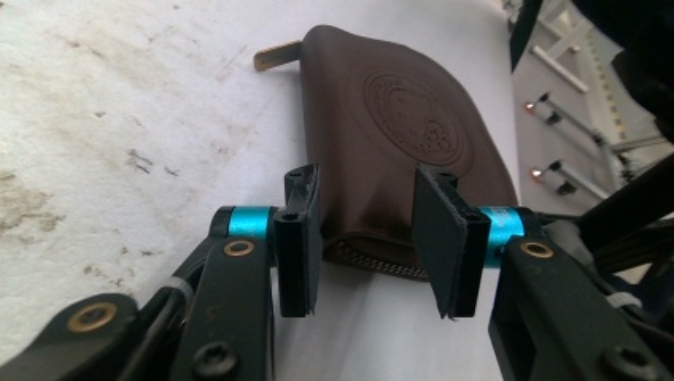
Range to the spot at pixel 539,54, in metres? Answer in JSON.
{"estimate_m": 2.677}
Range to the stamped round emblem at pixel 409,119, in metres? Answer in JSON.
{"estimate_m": 0.137}
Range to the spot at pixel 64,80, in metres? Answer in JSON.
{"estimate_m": 0.110}
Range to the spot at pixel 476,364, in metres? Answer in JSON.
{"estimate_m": 0.125}
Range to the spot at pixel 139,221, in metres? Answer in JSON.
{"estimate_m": 0.099}
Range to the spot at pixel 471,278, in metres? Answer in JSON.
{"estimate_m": 0.076}
